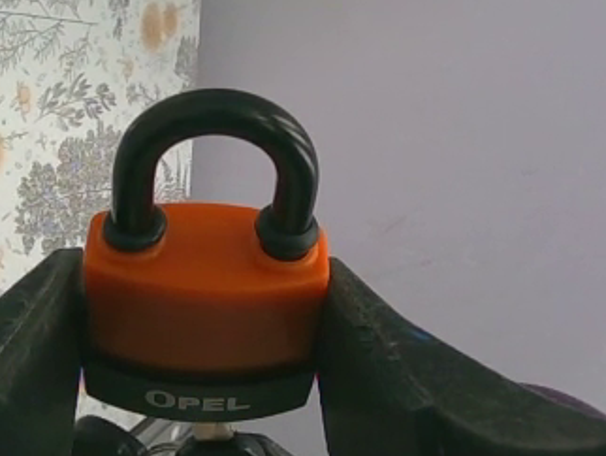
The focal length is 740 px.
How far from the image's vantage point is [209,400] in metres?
0.14

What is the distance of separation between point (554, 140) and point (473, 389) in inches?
25.14

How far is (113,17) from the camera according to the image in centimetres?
52.8

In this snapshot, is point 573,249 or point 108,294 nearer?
point 108,294

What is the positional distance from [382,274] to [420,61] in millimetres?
204

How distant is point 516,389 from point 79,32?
456 mm

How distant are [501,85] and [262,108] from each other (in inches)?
24.26

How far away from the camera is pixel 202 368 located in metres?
0.13

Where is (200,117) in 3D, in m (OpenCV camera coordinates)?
(-0.015, -0.016, 0.108)

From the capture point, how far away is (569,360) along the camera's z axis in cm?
70.7

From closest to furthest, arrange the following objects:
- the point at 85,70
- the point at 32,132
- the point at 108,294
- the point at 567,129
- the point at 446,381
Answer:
the point at 446,381
the point at 108,294
the point at 32,132
the point at 85,70
the point at 567,129

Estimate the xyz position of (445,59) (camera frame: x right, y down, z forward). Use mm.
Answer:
(129, -156, 693)

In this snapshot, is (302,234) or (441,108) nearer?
(302,234)

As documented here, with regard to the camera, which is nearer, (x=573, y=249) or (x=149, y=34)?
(x=149, y=34)

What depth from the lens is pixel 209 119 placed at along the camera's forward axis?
108 millimetres

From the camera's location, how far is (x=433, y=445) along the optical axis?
7.0cm

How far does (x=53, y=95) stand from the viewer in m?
0.46

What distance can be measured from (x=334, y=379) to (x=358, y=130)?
0.61 meters

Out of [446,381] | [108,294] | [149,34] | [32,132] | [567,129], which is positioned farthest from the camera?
[567,129]

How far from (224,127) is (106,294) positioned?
3.9 centimetres

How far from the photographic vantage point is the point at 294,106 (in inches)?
28.47

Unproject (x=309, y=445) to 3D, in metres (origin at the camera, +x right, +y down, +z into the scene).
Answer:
(0.004, 0.222, 0.777)

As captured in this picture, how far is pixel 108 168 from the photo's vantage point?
545mm
